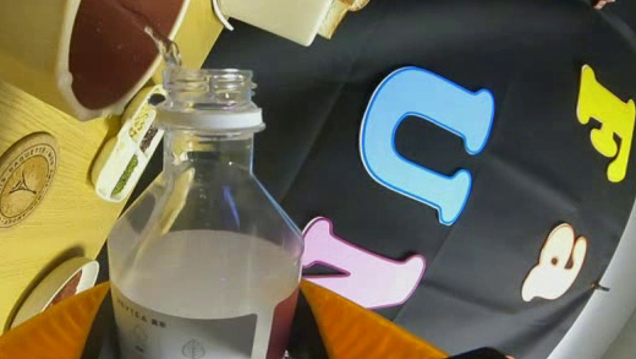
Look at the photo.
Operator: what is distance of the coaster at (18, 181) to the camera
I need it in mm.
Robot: 230 mm
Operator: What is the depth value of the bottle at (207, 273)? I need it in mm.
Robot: 101 mm
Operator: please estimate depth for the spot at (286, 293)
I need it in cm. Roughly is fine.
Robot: 11 cm
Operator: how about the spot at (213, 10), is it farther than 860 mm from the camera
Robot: no
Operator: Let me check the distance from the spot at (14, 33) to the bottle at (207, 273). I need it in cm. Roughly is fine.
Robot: 9 cm
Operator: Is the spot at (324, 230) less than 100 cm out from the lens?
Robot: yes
